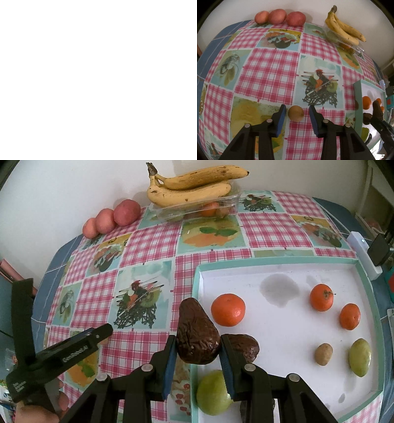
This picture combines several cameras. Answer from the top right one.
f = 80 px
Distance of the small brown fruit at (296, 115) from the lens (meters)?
0.108
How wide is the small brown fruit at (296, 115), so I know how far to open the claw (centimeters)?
2.5
